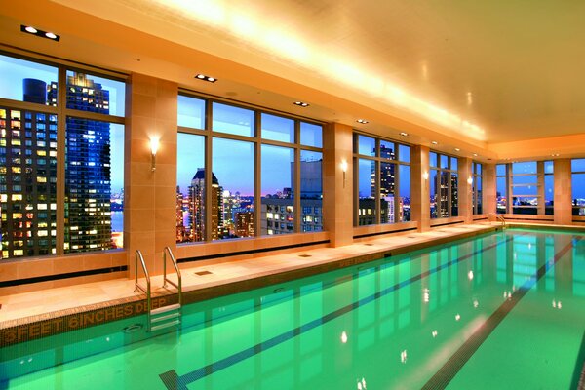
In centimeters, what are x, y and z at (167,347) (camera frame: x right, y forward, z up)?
(-131, 319, -160)

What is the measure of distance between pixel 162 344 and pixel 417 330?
9.53ft

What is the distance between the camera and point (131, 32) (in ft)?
13.1

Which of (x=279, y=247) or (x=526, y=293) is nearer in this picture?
(x=526, y=293)

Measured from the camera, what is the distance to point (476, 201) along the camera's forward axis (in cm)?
1667

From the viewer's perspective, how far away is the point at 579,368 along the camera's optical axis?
280 centimetres

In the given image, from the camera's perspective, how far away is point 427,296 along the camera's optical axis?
4.84 meters

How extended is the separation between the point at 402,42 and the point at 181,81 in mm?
3710

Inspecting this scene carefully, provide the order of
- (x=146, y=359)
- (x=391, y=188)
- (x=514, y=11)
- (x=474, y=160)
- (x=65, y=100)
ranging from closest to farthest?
(x=146, y=359) < (x=514, y=11) < (x=65, y=100) < (x=391, y=188) < (x=474, y=160)

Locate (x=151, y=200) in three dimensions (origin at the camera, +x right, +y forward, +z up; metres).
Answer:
(-2.34, 5.04, -0.09)

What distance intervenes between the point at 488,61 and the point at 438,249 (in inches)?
216

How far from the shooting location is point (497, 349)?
3.14 meters

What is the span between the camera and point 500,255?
826 centimetres

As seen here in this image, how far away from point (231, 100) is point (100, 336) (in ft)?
15.5

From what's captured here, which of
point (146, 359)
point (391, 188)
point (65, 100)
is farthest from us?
point (391, 188)

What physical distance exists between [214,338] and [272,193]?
4282 millimetres

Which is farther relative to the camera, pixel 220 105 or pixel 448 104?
pixel 448 104

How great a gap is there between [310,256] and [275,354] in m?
3.74

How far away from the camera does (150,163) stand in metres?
5.04

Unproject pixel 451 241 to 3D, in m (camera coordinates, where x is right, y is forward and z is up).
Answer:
(5.47, 10.43, -1.59)

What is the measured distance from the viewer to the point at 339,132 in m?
8.12

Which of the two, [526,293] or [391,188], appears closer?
[526,293]

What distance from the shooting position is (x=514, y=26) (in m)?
4.39
